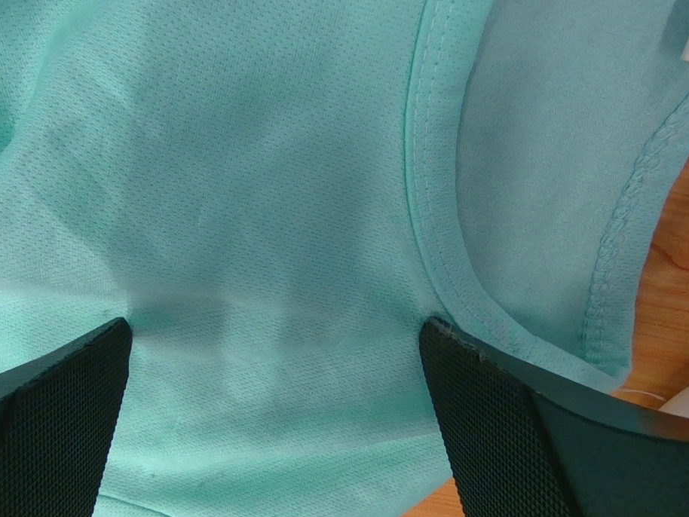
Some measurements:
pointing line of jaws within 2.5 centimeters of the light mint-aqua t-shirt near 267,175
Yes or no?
no
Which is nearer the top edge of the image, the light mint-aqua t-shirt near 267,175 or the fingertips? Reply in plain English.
The light mint-aqua t-shirt near 267,175 is nearer the top of the image than the fingertips.
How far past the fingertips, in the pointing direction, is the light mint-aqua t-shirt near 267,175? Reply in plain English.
The fingertips would draw level with the light mint-aqua t-shirt near 267,175 after a forward move of 1.8 centimeters.
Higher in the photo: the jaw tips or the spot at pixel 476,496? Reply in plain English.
In the photo, the jaw tips appear higher than the spot at pixel 476,496.
